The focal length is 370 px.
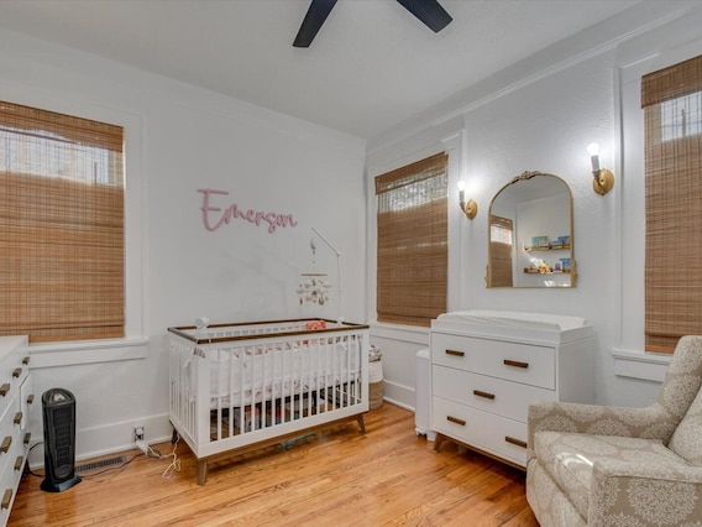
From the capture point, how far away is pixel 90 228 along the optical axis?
2.30m

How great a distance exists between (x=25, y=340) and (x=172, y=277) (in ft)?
2.88

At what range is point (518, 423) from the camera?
2.03m

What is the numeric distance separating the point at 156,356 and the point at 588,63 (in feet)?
10.9

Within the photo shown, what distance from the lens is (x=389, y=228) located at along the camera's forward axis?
11.6 ft

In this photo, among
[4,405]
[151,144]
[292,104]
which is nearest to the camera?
[4,405]

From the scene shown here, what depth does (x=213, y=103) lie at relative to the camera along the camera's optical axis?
2.80 m

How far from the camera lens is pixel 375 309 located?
368 cm

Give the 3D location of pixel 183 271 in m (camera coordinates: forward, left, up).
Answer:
(2.65, 1.23, -0.06)

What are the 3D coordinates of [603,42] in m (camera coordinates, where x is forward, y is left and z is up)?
(2.15, -1.44, 1.26)

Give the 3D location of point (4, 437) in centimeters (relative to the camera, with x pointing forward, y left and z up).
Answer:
(154, 151, -75)

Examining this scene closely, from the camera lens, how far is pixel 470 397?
2.25 m

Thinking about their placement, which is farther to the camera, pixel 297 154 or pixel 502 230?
pixel 297 154

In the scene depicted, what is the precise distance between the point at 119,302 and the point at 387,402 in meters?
2.38

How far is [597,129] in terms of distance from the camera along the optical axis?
2.19 m

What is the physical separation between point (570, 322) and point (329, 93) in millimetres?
2285

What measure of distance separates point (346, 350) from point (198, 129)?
2.00 meters

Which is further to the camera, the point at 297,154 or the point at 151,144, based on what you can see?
the point at 297,154

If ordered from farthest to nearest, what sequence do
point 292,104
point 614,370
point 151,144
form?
point 292,104 > point 151,144 > point 614,370

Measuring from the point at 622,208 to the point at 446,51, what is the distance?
1.40 m

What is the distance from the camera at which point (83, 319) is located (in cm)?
226

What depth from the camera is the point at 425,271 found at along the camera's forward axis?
3144 mm

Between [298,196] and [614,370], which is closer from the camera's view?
[614,370]
